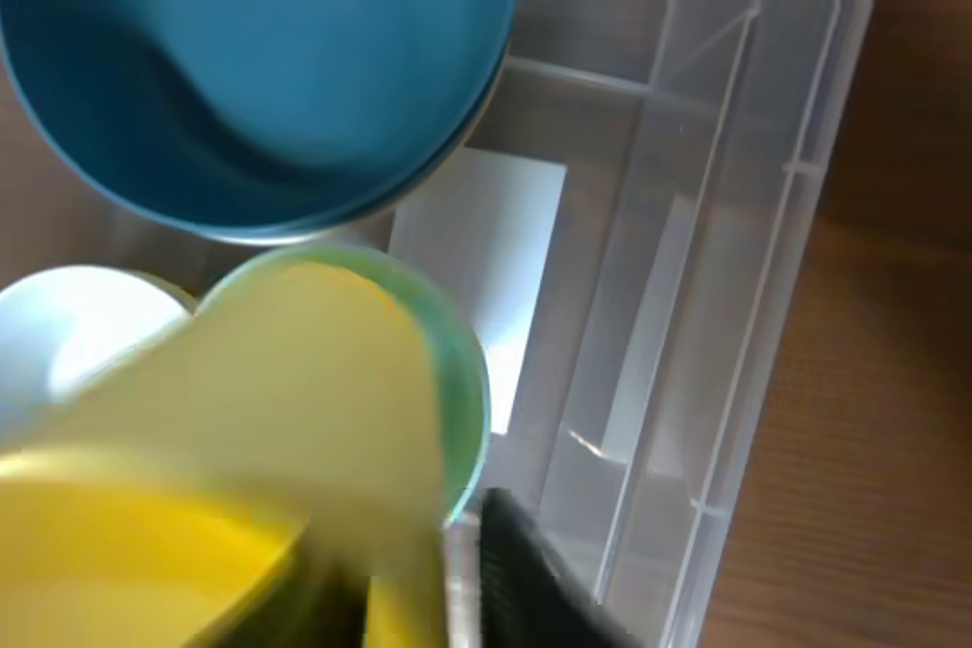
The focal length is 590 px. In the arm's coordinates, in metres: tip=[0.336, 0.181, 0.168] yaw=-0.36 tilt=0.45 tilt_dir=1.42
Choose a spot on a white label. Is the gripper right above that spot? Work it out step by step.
White label: at (476, 252)
Going straight down, the gripper lands at: (459, 403)
Gap right in the picture: about 0.007 m
Gap up in the picture: about 0.069 m
Picture right, in the arm's axes = (cos(yaw), sin(yaw)) = (cos(-0.36), sin(-0.36)) = (0.936, -0.352)
Picture up, in the arm's axes = (-sin(yaw), cos(yaw)) = (0.352, 0.936)
Move = gap right * picture right + gap up * picture up = 0.007 * (0.936, -0.352) + 0.069 * (0.352, 0.936) = (0.031, 0.062) m
New position = tip + move = (0.336, 0.181) + (0.031, 0.062) = (0.367, 0.243) m
Length of the move = sqrt(0.031^2 + 0.062^2) = 0.069 m
Lined up (within 0.02 m)? 0.069 >= 0.02, so no
